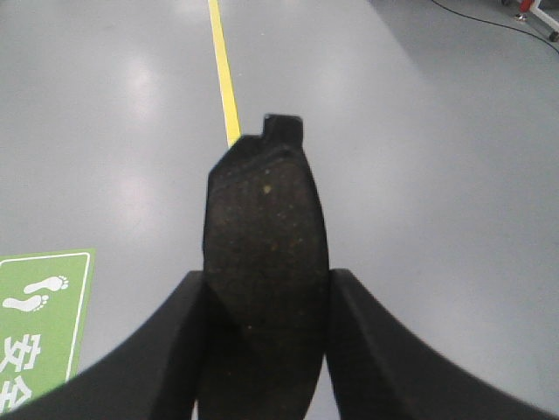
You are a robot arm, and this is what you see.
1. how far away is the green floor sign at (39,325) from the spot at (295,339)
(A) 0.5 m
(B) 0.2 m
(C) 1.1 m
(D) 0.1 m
C
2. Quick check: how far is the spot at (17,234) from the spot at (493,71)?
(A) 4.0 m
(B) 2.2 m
B
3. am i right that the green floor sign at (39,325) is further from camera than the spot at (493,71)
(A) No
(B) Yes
A
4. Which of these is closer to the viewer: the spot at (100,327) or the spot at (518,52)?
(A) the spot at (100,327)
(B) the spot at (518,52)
A
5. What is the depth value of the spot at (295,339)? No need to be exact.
0.1 m.
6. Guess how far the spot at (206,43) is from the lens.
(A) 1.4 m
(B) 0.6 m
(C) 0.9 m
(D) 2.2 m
D
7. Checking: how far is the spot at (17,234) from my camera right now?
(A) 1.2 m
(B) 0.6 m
A
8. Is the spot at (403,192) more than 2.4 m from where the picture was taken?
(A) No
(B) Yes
A
